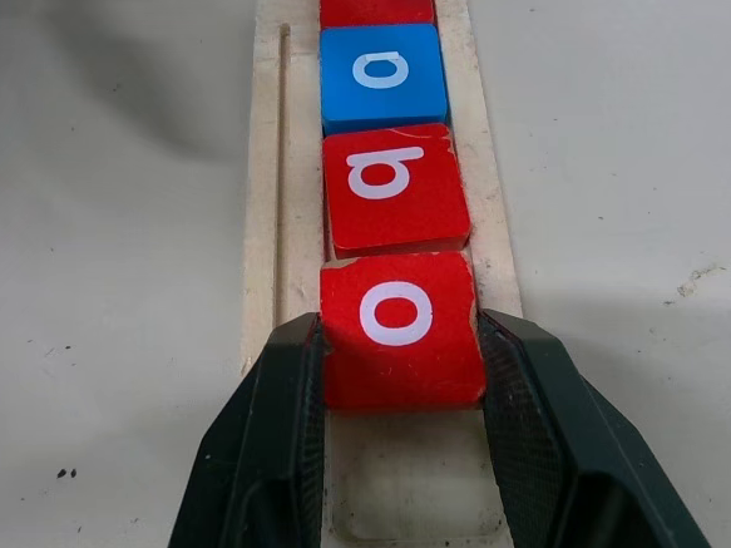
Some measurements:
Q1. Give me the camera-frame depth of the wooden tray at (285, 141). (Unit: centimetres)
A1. About 12.5 cm.

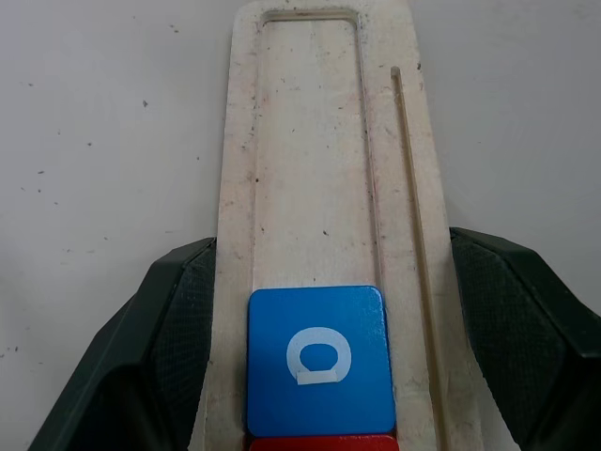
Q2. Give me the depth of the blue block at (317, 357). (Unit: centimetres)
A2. About 8.6 cm.

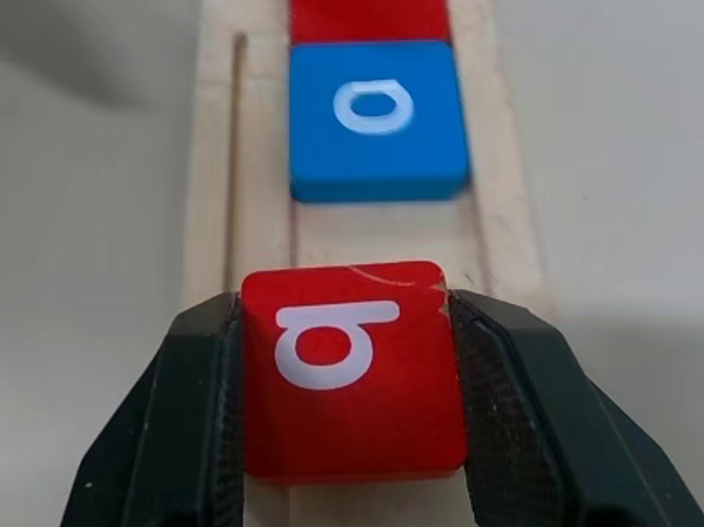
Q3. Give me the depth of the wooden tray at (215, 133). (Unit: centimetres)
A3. About 12.3 cm.

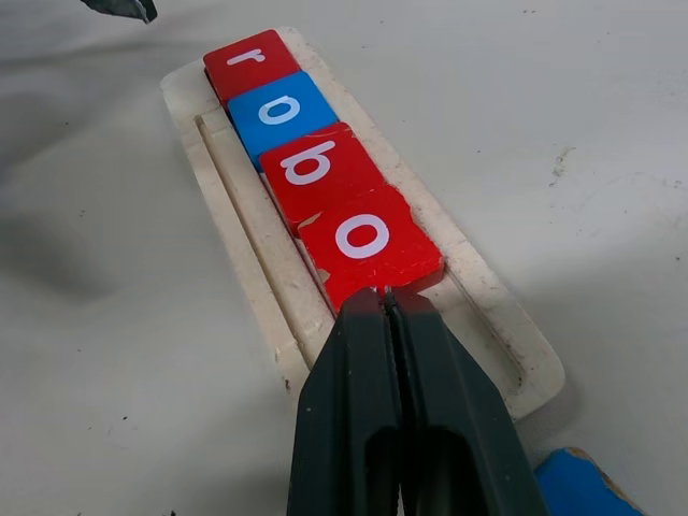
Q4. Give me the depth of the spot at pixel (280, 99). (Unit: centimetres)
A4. About 14.3 cm.

